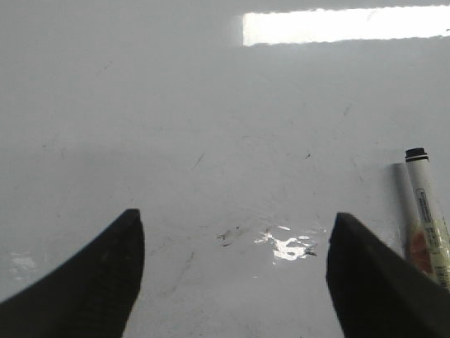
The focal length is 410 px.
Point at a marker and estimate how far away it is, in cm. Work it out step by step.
Pixel: (438, 238)
Opposite edges: (423, 227), (445, 223)
Apparent span = sqrt((445 - 423)^2 + (227 - 223)^2) = 22 px
Real span: about 1.5 cm
Depth = focal length * real span / apparent span = 410 * 1.5 / 22 = 28.0 cm
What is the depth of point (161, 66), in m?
0.316
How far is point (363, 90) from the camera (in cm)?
32.0
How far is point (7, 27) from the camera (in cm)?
31.6
